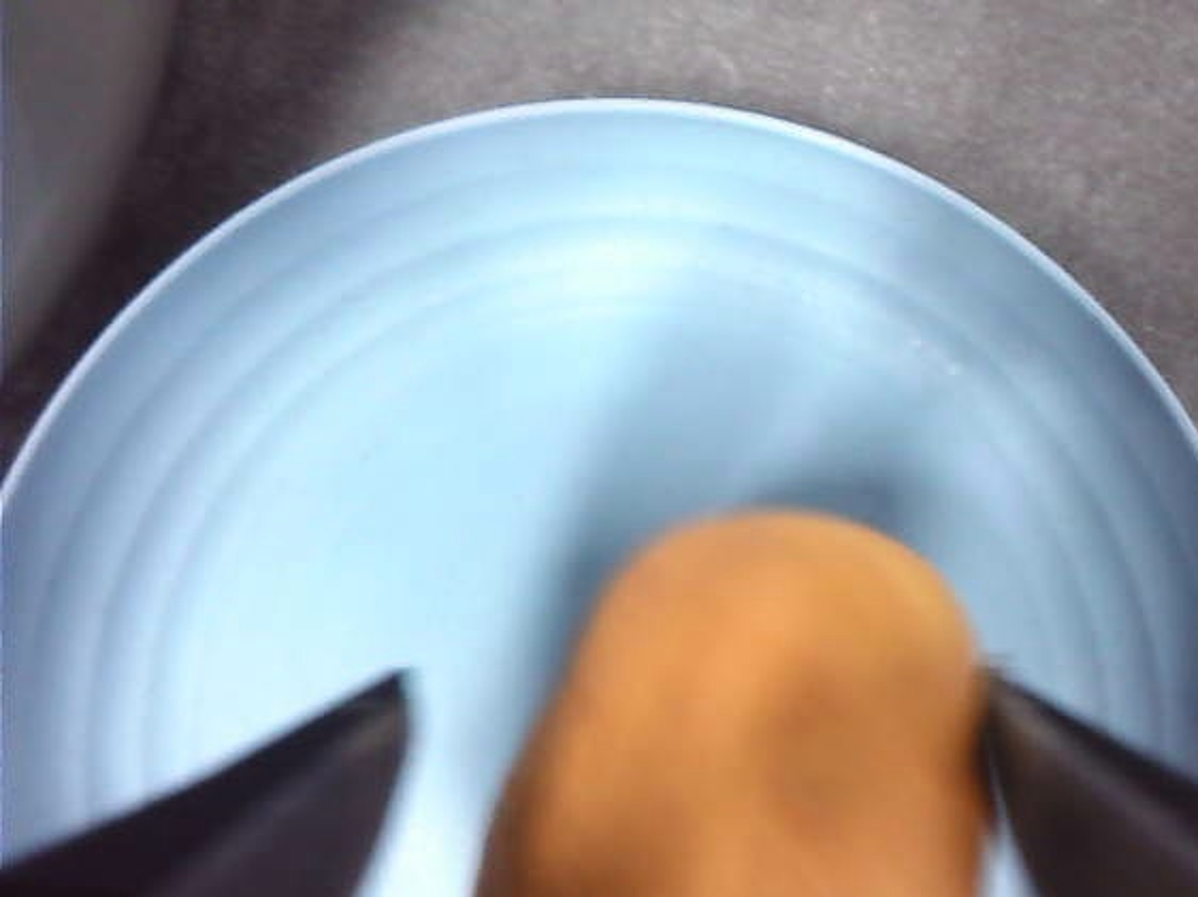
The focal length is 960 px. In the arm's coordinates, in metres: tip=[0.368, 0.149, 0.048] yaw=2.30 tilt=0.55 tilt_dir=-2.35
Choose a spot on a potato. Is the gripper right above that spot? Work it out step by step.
Potato: at (745, 746)
Going straight down, the gripper lands at: (698, 693)
Error right in the picture: about 0.006 m
Error up in the picture: about -0.005 m
Picture right, in the arm's axes = (cos(yaw), sin(yaw)) = (cos(2.30), sin(2.30)) = (-0.666, 0.746)
Picture up, in the arm's axes = (-sin(yaw), cos(yaw)) = (-0.746, -0.666)
Move = error right * picture right + error up * picture up = 0.006 * (-0.666, 0.746) + (-0.005) * (-0.746, -0.666) = (0.000, 0.008) m
Target = tip + move = (0.368, 0.149) + (0.000, 0.008) = (0.368, 0.157) m
Length of the move = sqrt(0.000^2 + 0.008^2) = 0.008 m
Lined up (within 0.02 m)? 0.008 < 0.02, so yes
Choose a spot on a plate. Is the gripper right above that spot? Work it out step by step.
Plate: at (531, 427)
Going straight down, the gripper lands at: (698, 693)
Error right in the picture: about -0.030 m
Error up in the picture: about 0.044 m
Picture right, in the arm's axes = (cos(yaw), sin(yaw)) = (cos(2.30), sin(2.30)) = (-0.666, 0.746)
Picture up, in the arm's axes = (-sin(yaw), cos(yaw)) = (-0.746, -0.666)
Move = error right * picture right + error up * picture up = -0.030 * (-0.666, 0.746) + 0.044 * (-0.746, -0.666) = (-0.013, -0.052) m
Target = tip + move = (0.368, 0.149) + (-0.013, -0.052) = (0.355, 0.097) m
Length of the move = sqrt((-0.013)^2 + (-0.052)^2) = 0.054 m
Lined up (within 0.02 m)? 0.054 >= 0.02, so no
